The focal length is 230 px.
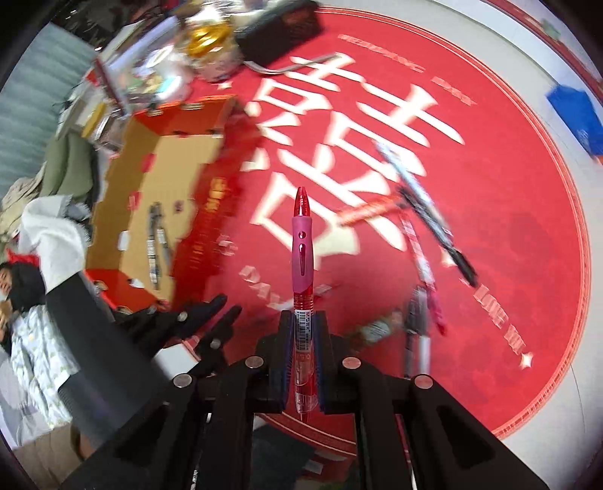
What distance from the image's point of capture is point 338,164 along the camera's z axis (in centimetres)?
25.5

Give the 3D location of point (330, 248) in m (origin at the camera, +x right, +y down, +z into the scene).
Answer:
(0.028, -0.010, 0.252)

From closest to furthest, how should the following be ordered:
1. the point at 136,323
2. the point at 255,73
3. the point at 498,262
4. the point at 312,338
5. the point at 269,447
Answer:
the point at 312,338 < the point at 136,323 < the point at 498,262 < the point at 255,73 < the point at 269,447

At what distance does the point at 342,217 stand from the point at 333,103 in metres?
0.164

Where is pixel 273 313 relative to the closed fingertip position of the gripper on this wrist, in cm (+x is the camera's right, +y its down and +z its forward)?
(-3.7, 2.8, 13.5)

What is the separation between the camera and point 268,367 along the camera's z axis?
0.250 feet

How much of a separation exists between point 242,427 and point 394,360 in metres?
0.225

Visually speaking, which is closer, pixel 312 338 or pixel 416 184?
pixel 312 338

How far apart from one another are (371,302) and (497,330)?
0.167 meters

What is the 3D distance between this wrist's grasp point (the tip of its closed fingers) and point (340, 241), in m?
0.138

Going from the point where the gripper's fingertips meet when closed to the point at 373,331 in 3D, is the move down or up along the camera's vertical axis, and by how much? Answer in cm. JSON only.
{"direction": "down", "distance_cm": 4.2}

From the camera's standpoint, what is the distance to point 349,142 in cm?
25.3

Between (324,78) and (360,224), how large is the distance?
0.231m

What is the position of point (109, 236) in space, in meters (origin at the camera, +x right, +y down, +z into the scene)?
(-0.348, -0.039, 0.305)

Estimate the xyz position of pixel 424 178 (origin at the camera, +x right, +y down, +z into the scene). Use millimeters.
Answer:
(136, -90, 228)

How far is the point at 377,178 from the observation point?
242 mm

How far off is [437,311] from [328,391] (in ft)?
0.670

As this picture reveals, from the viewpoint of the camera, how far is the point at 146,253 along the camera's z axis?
12.79 inches

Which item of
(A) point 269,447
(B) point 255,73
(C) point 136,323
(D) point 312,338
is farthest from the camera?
(A) point 269,447

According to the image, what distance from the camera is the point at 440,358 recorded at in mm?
212

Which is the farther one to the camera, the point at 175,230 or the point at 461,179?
the point at 175,230

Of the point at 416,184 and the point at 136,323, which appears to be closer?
the point at 136,323

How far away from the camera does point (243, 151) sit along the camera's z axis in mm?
245

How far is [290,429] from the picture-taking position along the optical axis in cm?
24.9

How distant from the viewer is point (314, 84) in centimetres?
27.0

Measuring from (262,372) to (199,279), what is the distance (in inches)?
8.13

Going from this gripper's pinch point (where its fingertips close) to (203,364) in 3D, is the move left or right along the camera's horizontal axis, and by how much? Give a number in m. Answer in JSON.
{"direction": "left", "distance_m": 0.080}
